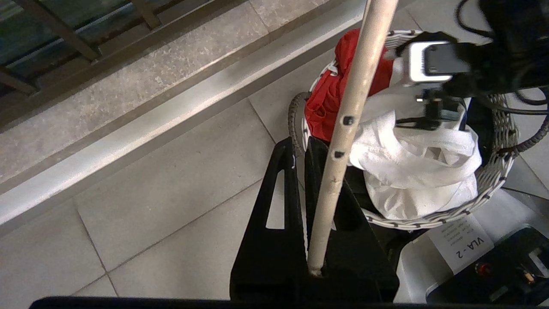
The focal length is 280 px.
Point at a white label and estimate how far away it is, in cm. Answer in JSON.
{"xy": [458, 242], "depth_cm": 54.3}
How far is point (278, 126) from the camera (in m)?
0.844
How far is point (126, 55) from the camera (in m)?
0.551
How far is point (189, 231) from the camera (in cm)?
80.0
